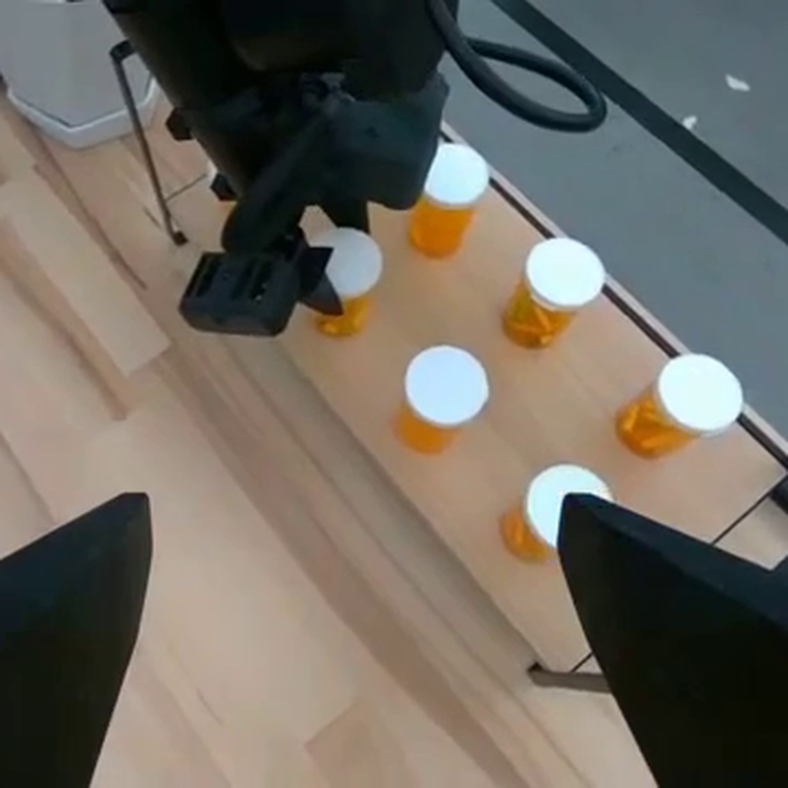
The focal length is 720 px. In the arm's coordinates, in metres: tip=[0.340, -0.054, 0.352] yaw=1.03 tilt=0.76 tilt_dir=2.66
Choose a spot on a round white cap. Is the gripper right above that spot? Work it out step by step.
Round white cap: at (456, 184)
Going straight down, the gripper lands at: (345, 655)
Offset right in the image ~ 0.072 m
Offset up in the image ~ 0.265 m
Image right, in the arm's axes = (cos(yaw), sin(yaw)) = (cos(1.03), sin(1.03)) = (0.515, 0.857)
Image up, in the arm's axes = (-sin(yaw), cos(yaw)) = (-0.857, 0.515)
Move = offset right * image right + offset up * image up = 0.072 * (0.515, 0.857) + 0.265 * (-0.857, 0.515) = (-0.190, 0.198) m
Goal = tip + move = (0.340, -0.054) + (-0.190, 0.198) = (0.150, 0.144) m
Length of the move = sqrt((-0.190)**2 + 0.198**2) = 0.274 m
Lined up (within 0.02 m)? 0.274 >= 0.02, so no
